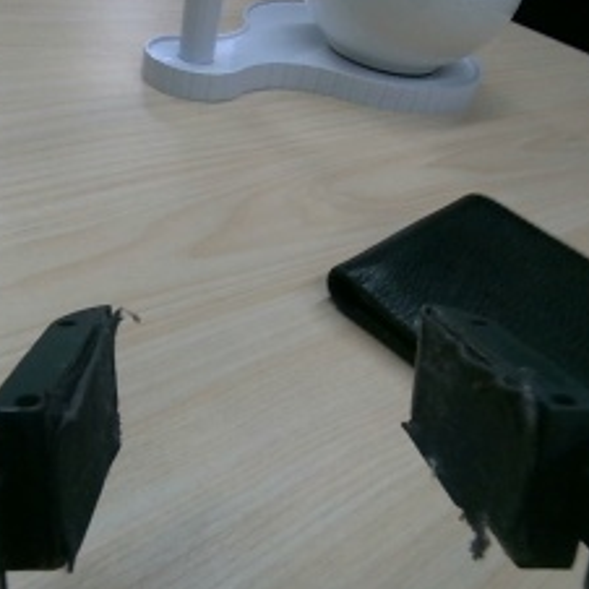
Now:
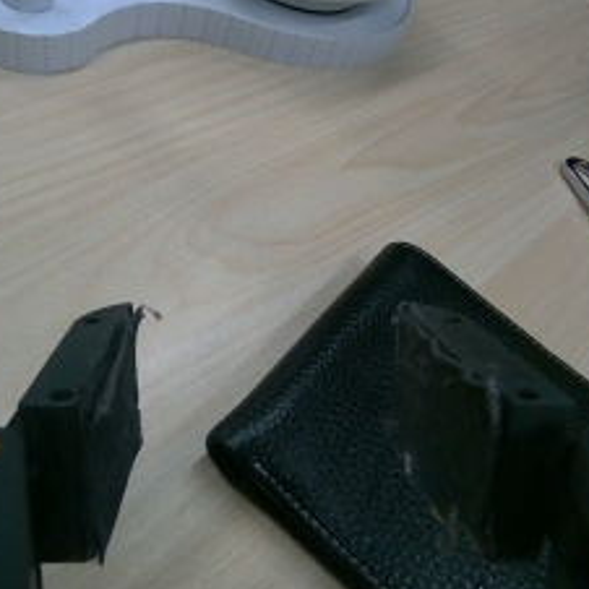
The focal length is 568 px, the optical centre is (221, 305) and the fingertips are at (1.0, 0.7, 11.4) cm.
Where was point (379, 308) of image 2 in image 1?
[457, 224]
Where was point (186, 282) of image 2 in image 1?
[307, 213]
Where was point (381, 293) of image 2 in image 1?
[459, 219]
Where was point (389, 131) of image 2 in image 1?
[463, 149]
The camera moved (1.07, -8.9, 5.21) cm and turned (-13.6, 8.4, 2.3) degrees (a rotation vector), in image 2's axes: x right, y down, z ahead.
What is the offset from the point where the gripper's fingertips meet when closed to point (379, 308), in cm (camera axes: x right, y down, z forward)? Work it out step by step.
Same point in image 1: (457, 224)
Lens distortion: small
Corrected for the turn = (457, 224) rotated by (13.6, -8.4, -2.3) degrees = (370, 78)
Disparity in y = 78 - 308 = -230 px
Pixels from centre = 78 - 305 = -227 px
Depth = (focal length * move down - pixels from centre * move ahead) / disparity = (568 * (-8.9) - (-227) * 5.21) / (-230) = (-5055.2 - (-1182.67)) / (-230) = -3872.53 / (-230) = 16.8 cm
Right of the camera = (x - centre x) * depth / focal length = (379 - 221) * 16.8 / 568 = 4.7 cm
Down from the camera = (y - centre y) * depth / focal length = (308 - 305) * 16.8 / 568 = 0.1 cm
From the fingertips = (right, down, depth) - fingertips = (4.7, 0.1, 16.8) - (1.0, 0.7, 11.4) = (3.7, -0.6, 5.4) cm
Is that point where the fingertips would close? no
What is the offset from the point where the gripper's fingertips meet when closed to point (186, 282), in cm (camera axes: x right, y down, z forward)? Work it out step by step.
Same point in image 1: (307, 213)
Lens distortion: small
Corrected for the turn = (307, 213) rotated by (13.6, -8.4, -2.3) degrees = (219, 66)
Disparity in y = 66 - 282 = -216 px
Pixels from centre = 66 - 305 = -239 px
Depth = (focal length * move down - pixels from centre * move ahead) / disparity = (568 * (-8.9) - (-239) * 5.21) / (-216) = (-5055.2 - (-1245.19)) / (-216) = -3810.01 / (-216) = 17.6 cm
Right of the camera = (x - centre x) * depth / focal length = (186 - 221) * 17.6 / 568 = -1.1 cm
Down from the camera = (y - centre y) * depth / focal length = (282 - 305) * 17.6 / 568 = -0.7 cm
From the fingertips = (right, down, depth) - fingertips = (-1.1, -0.7, 17.6) - (1.0, 0.7, 11.4) = (-2.1, -1.4, 6.2) cm
Is that point where the fingertips would close? no
